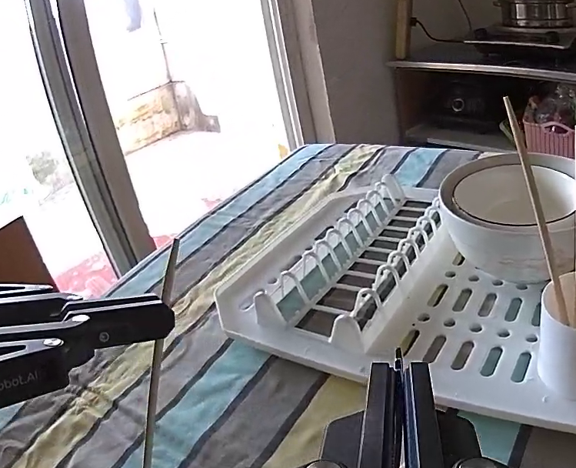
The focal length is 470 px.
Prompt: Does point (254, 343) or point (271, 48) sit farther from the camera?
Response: Point (271, 48).

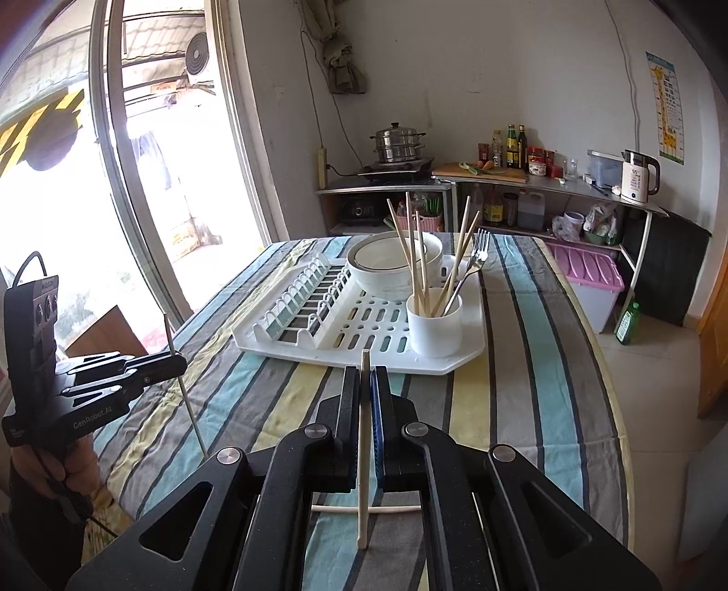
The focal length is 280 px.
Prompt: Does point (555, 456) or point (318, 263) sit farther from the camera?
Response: Point (318, 263).

